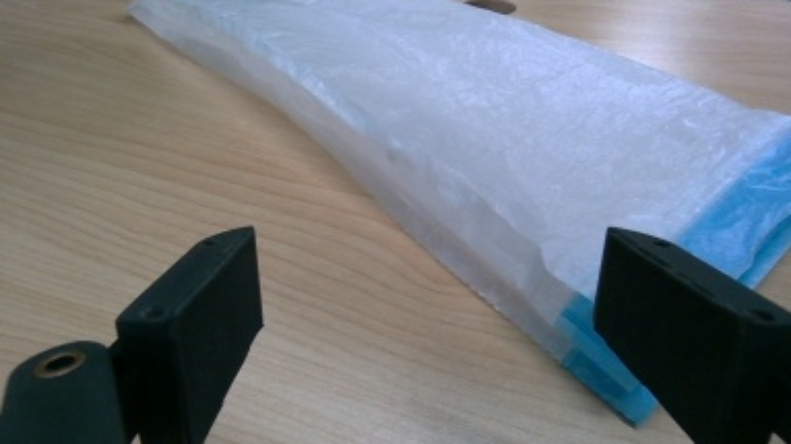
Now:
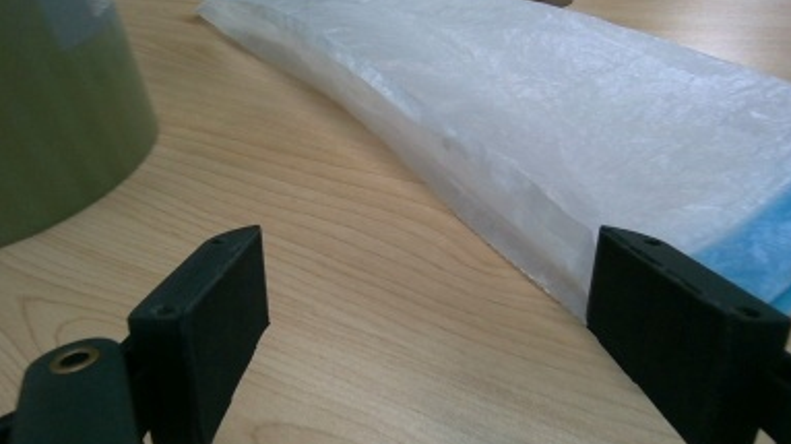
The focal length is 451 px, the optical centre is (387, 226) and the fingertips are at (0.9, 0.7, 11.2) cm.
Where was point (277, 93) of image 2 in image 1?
[216, 101]
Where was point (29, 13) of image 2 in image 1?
out of view
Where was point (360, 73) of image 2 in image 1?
[301, 80]
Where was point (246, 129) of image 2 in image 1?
[181, 139]
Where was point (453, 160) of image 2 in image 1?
[399, 173]
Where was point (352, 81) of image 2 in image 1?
[293, 89]
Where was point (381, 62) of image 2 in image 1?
[323, 69]
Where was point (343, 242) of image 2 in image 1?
[286, 262]
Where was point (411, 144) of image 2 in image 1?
[356, 155]
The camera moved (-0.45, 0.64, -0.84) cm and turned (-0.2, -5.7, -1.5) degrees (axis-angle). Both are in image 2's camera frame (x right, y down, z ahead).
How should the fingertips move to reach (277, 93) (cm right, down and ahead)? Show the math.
Match in image 1: (216, 101)
Lens distortion: small
Without the rotation = (216, 101) rotated by (0.2, 5.7, 1.5) degrees = (269, 100)
Shift in x = 269 − 277 = -8 px, too small to triangulate
Estimated depth ≈ 30.7 cm
Right of the camera = (x − centre x) × depth ÷ focal length = (277 − 387) × 30.7 ÷ 451 = -7.5 cm
Down from the camera = (y − centre y) × depth ÷ focal length = (93 − 226) × 30.7 ÷ 451 = -9.1 cm
From the fingertips = (right, down, depth) − fingertips = (-7.5, -9.1, 30.7) − (0.9, 0.7, 11.2) = (-8.4, -9.8, 19.5) cm
Is that point where the fingertips would close? no
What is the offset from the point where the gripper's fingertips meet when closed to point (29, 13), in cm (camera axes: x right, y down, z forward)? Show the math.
Match in image 1: out of view, so can't triangulate
Estimated depth ≈ 18.5 cm
Right of the camera = (x − centre x) × depth ÷ focal length = (29 − 387) × 18.5 ÷ 451 = -14.7 cm
Down from the camera = (y − centre y) × depth ÷ focal length = (13 − 226) × 18.5 ÷ 451 = -8.7 cm
From the fingertips = (right, down, depth) − fingertips = (-14.7, -8.7, 18.5) − (0.9, 0.7, 11.2) = (-15.6, -9.4, 7.3) cm
Is that point where the fingertips would close? no
